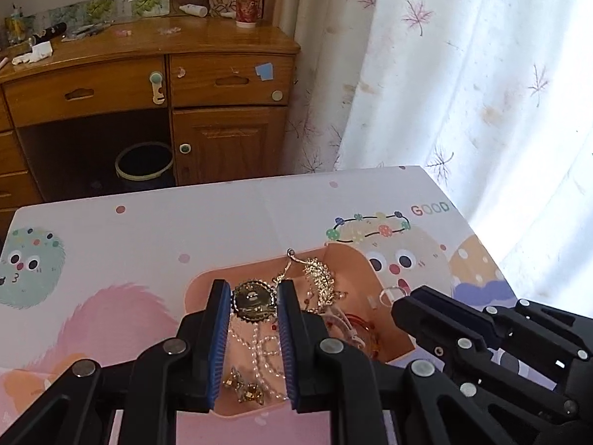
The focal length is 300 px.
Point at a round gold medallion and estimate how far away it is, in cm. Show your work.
Position in the image: (254, 303)
Endpoints: (253, 323), (255, 279)
Span in the image = sqrt((255 - 253)**2 + (323 - 279)**2) = 44 px
Physical span ~ 1.9 cm
Depth = focal length * physical span / span in the image = 300 * 1.9 / 44 = 13.0 cm
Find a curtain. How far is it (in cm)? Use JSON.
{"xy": [484, 44], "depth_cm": 28.7}
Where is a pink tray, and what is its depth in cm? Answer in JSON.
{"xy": [197, 290], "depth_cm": 25.6}
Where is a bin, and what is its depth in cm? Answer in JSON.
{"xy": [144, 164], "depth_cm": 112.4}
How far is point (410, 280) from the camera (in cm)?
32.0
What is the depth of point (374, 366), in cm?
7.0
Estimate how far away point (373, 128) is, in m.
0.524
